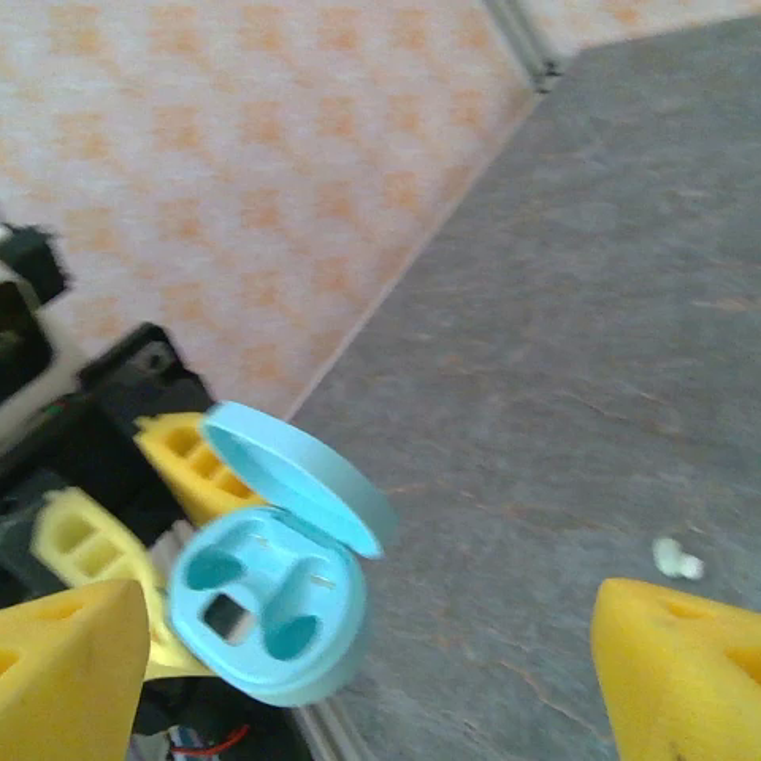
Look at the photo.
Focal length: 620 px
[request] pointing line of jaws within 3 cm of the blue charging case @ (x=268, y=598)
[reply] No.
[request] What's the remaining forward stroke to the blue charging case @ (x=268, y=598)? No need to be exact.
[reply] About 4 cm.
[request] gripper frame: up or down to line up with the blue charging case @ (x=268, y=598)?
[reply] Down.
